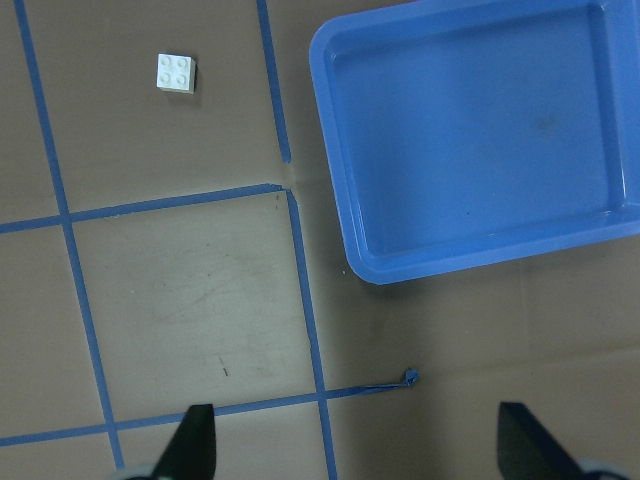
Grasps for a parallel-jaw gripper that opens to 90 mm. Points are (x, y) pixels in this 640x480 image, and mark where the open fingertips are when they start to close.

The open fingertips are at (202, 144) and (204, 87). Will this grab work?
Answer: No

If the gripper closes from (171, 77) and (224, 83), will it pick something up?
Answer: No

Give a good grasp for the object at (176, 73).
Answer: [[151, 73], [204, 78]]

